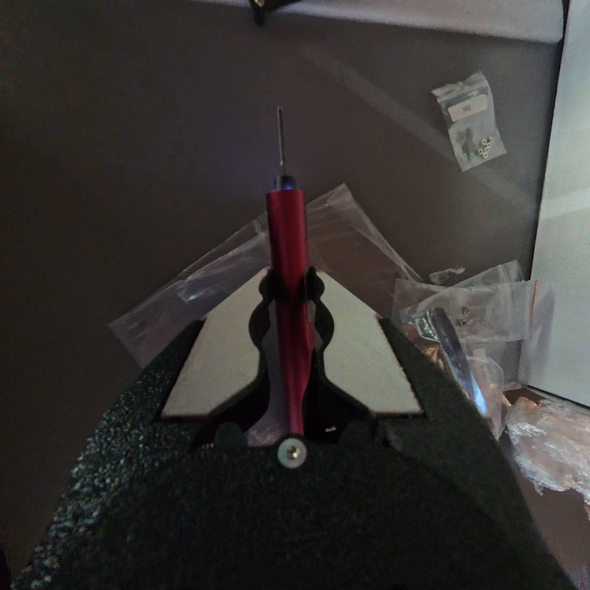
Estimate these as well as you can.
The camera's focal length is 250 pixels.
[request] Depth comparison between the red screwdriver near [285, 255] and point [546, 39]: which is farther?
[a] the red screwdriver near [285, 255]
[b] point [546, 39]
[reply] [b]
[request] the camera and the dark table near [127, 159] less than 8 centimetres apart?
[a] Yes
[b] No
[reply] [b]
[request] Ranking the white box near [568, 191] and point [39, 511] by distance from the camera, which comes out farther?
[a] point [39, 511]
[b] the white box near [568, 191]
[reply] [b]
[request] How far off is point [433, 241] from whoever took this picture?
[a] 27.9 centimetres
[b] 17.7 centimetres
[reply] [b]
